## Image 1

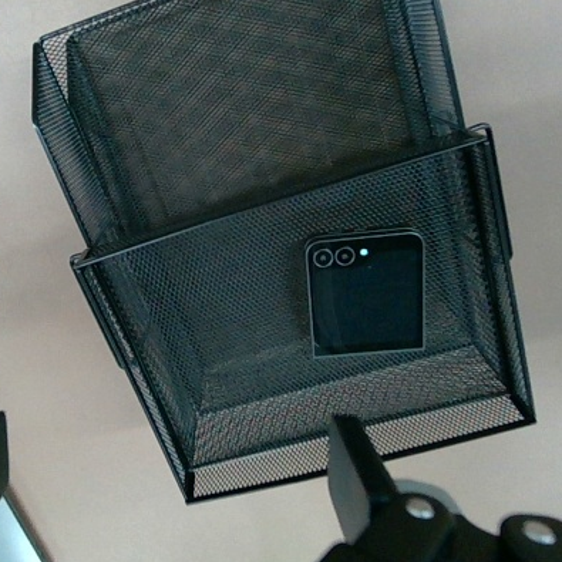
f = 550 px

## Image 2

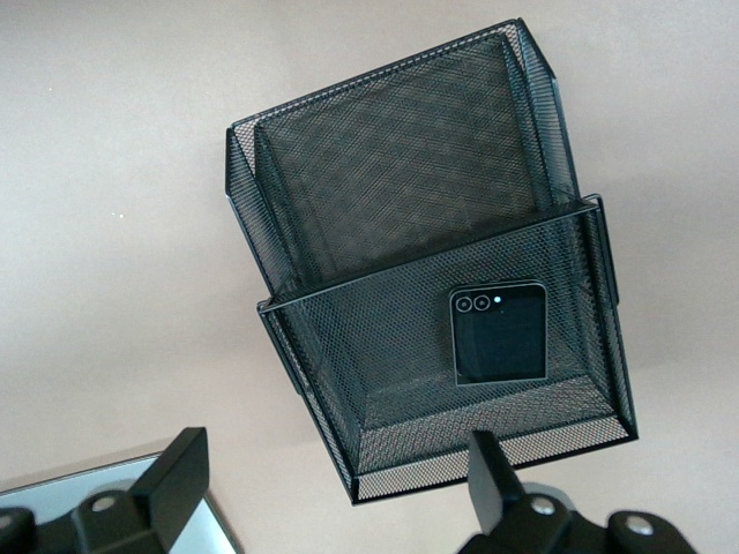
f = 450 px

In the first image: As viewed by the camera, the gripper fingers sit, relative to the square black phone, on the left.
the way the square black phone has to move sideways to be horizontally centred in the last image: left.
